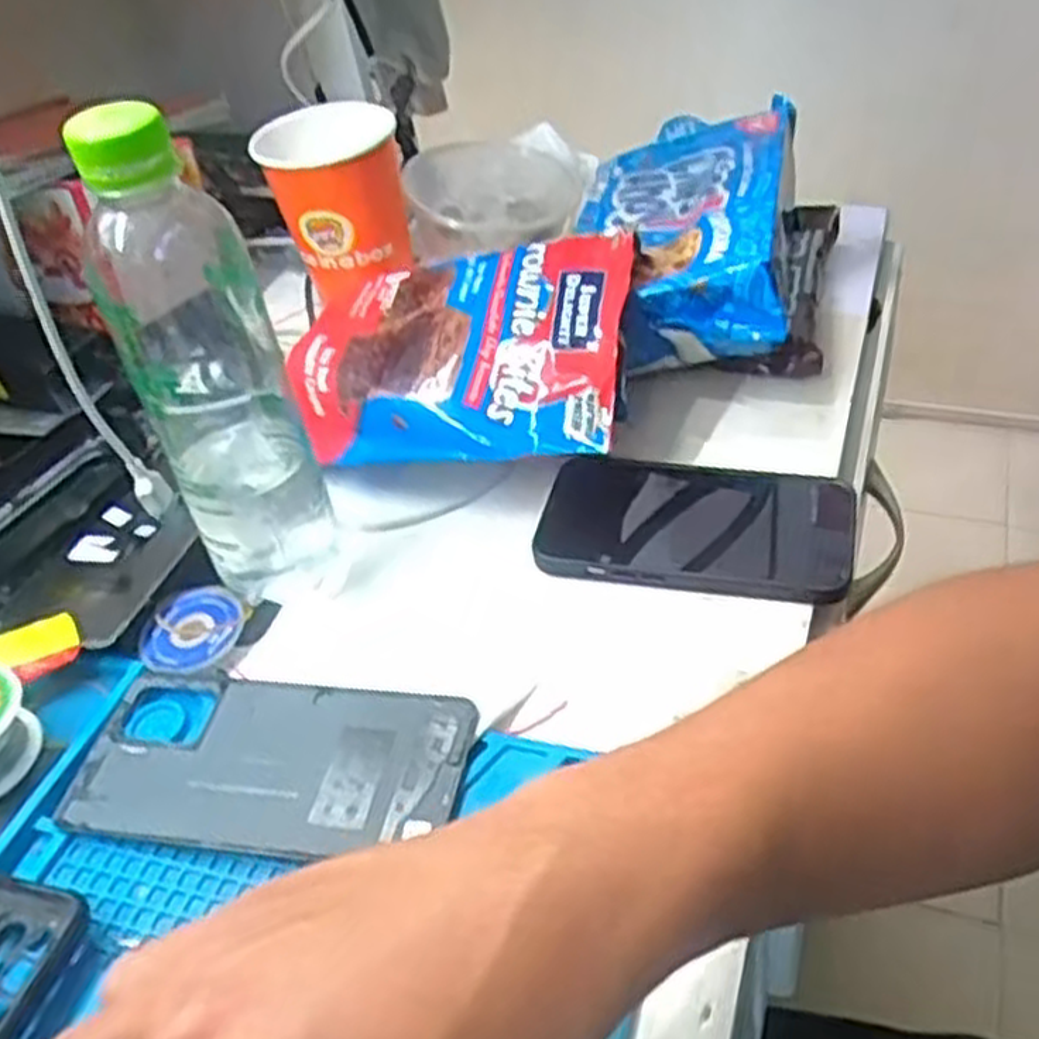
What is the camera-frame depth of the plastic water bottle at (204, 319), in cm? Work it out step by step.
Edges: (107, 101), (293, 600)
Actual span parallel to the image plane ≈ 22.1 cm
Span in pixels = √((293 - 107)² + (600 - 101)²) = 533 px
Focal length ≈ 1010 px
Depth = focal length · actual span / span in pixels = 1010 · 22.1 / 533 = 41.9 cm
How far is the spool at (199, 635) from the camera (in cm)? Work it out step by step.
Edges: (144, 630), (243, 630)
Actual span parallel to the image plane ≈ 4.5 cm
Span in pixels = 243 - 144 = 99 px
Depth = focal length · actual span / span in pixels = 1010 · 4.5 / 99 = 45.9 cm
